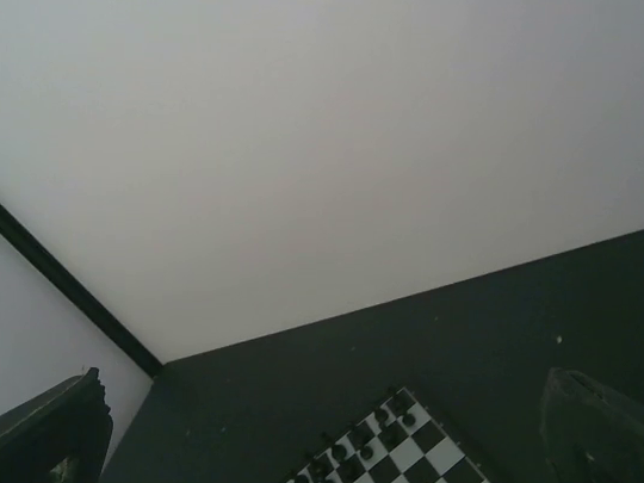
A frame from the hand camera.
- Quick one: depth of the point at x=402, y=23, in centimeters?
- The depth is 54.6 centimeters.
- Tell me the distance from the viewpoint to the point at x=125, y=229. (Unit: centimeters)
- Maybe 85.0 centimeters.
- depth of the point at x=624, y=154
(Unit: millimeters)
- About 589 millimeters.
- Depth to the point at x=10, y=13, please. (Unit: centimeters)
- That's 63.5 centimeters.
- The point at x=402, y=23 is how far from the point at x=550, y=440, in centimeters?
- About 54.4 centimeters.
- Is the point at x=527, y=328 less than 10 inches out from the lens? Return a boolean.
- false
